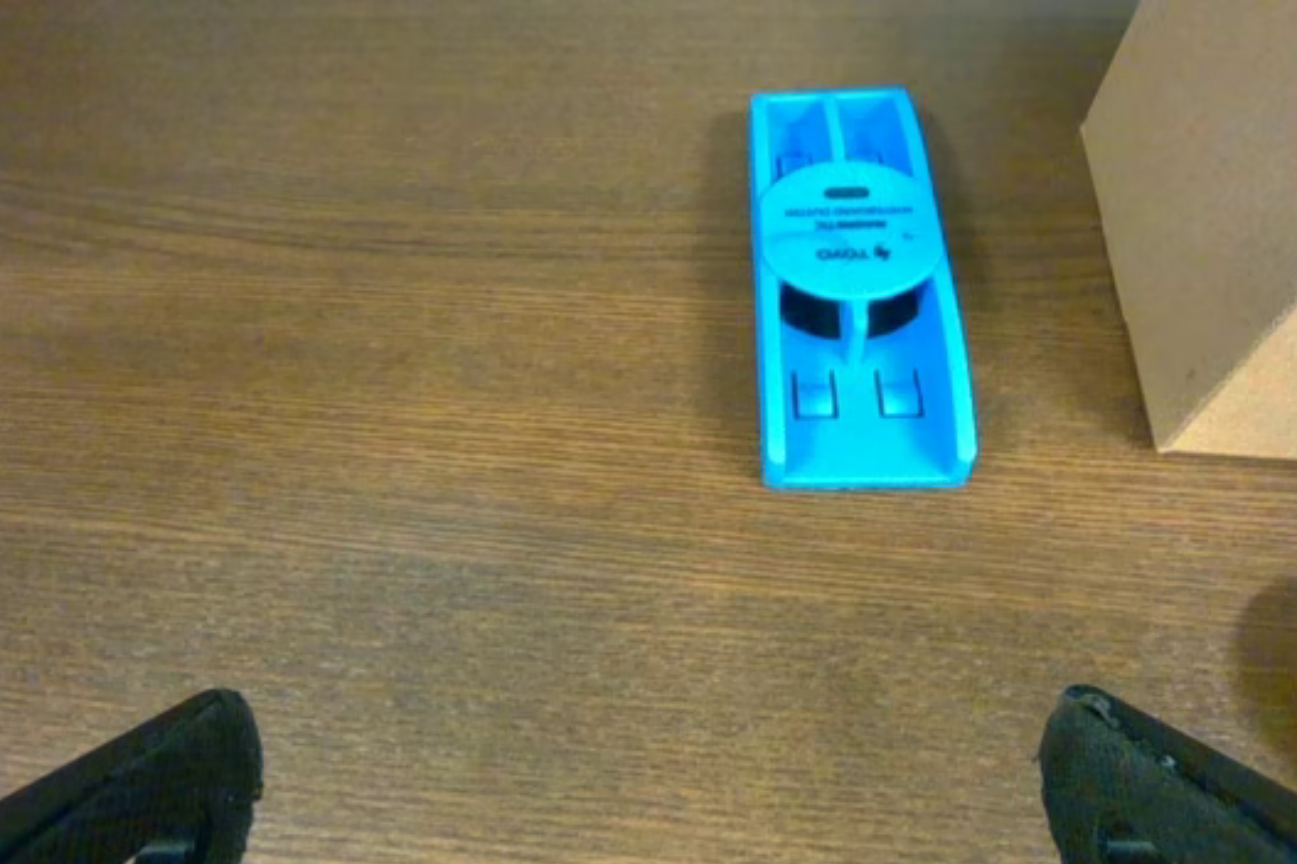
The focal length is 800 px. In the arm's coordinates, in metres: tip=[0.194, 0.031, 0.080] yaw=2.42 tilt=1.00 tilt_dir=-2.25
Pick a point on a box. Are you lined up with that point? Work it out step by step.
Box: at (1266, 114)
Where the gripper would land if it went straight down: (684, 818)
Error right in the picture ≈ 0.132 m
Error up in the picture ≈ 0.130 m
Picture right, in the arm's axes = (cos(yaw), sin(yaw)) = (cos(2.42), sin(2.42)) = (-0.751, 0.661)
Picture up, in the arm's axes = (-sin(yaw), cos(yaw)) = (-0.661, -0.751)
Move = error right * picture right + error up * picture up = 0.132 * (-0.751, 0.661) + 0.130 * (-0.661, -0.751) = (-0.185, -0.010) m
Target = tip + move = (0.194, 0.031) + (-0.185, -0.010) = (0.009, 0.021) m
Distance to move = sqrt((-0.185)^2 + (-0.010)^2) = 0.185 m
Lined up (within 0.02 m)? 0.185 >= 0.02, so no
